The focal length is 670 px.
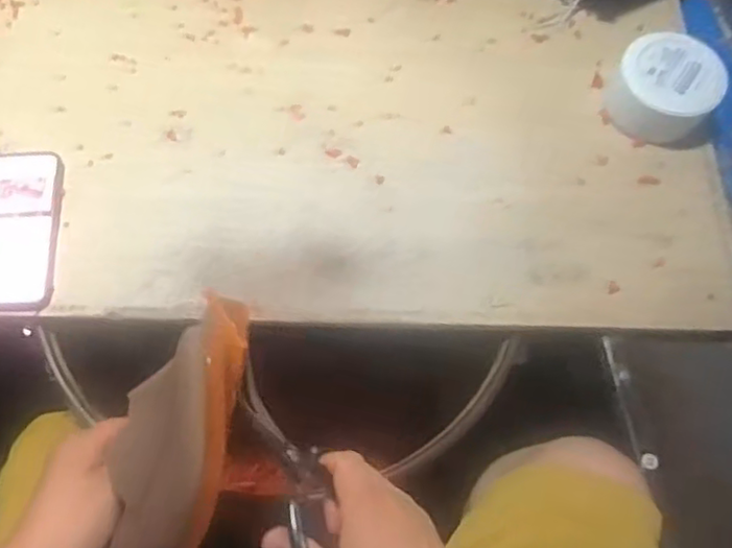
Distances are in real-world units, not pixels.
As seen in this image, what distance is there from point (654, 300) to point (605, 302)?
4.8 centimetres

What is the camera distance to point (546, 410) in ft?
2.308

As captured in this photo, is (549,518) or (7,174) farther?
(7,174)

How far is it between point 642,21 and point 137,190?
0.615 m

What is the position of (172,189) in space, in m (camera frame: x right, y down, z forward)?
(-0.201, -0.088, 0.680)

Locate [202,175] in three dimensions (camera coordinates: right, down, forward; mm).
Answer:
(-172, -102, 686)

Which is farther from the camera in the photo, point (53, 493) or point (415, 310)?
point (415, 310)

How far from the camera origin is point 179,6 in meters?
0.769

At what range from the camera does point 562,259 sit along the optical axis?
69.4cm

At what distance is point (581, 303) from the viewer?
678 millimetres

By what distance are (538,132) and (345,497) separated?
1.612 feet

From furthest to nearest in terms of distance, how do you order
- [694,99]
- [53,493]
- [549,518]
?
[694,99] → [549,518] → [53,493]

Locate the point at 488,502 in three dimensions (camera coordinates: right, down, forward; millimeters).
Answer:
(111, 210, 622)

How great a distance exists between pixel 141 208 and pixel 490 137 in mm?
379

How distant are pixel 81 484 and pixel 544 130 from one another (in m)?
0.590

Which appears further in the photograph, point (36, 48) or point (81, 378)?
point (36, 48)

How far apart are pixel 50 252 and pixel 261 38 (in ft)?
1.126

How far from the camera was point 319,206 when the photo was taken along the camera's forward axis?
676 mm

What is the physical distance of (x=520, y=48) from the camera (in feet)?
2.605

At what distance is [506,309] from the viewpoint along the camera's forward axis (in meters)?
0.655

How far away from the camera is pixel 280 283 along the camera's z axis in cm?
64.5

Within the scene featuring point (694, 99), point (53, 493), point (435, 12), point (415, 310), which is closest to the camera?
point (53, 493)

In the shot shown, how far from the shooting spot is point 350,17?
78.5cm
